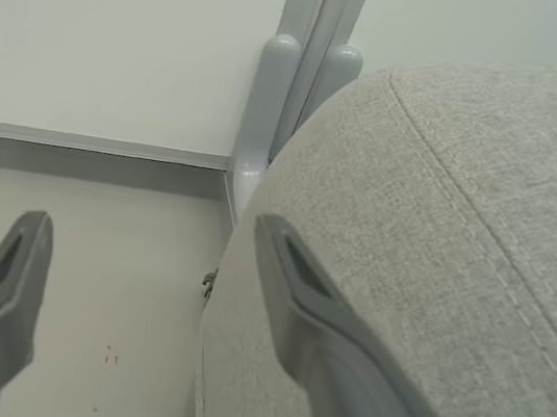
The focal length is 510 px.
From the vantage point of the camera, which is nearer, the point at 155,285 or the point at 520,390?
the point at 520,390

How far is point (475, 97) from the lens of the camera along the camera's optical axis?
0.757 feet

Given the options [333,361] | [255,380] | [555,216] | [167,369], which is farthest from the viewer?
[167,369]

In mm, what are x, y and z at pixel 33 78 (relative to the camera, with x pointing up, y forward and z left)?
(144, 514, 264)

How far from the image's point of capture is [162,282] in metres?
0.537

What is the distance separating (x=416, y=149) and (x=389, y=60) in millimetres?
399

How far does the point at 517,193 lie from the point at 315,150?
3.78 inches

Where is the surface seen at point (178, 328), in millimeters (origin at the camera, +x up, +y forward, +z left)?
(-117, 497, 96)

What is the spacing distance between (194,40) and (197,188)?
0.719 feet

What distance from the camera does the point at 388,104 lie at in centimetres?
24.6

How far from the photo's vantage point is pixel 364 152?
226 millimetres

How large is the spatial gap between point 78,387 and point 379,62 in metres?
0.444

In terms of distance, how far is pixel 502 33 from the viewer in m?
0.587

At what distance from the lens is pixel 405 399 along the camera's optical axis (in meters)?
0.076

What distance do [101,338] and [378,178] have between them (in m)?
0.344

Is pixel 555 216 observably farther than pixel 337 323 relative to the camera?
Yes

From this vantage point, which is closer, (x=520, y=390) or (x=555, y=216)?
(x=520, y=390)

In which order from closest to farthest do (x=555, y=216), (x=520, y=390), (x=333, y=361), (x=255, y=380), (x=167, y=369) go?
(x=333, y=361) → (x=520, y=390) → (x=555, y=216) → (x=255, y=380) → (x=167, y=369)

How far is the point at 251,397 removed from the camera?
220mm

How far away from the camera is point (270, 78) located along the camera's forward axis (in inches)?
21.98

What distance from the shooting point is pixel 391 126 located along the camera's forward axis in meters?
0.230

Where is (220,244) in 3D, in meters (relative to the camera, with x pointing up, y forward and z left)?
(-0.043, 0.611, 0.068)

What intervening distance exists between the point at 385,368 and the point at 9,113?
0.569 meters
